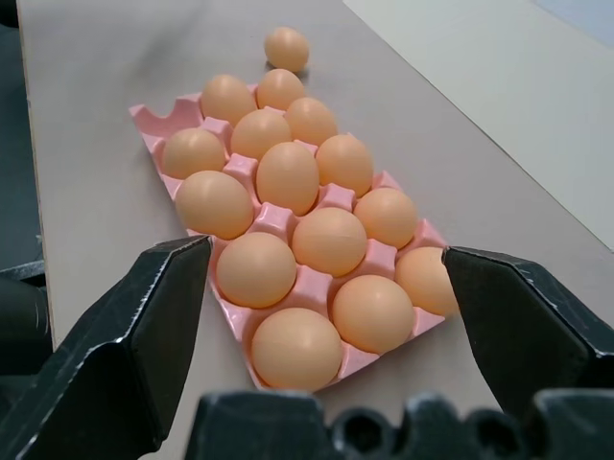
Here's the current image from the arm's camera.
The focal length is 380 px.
| the spot at 304,252 depth | 21 cm. |
| camera depth of the spot at 287,373 | 17 cm. |
| relative depth the spot at 85,84 wrt the spot at 221,247 | 13 cm. |
| nearer the camera, the spot at 387,232 or the spot at 156,425 | The spot at 156,425. |
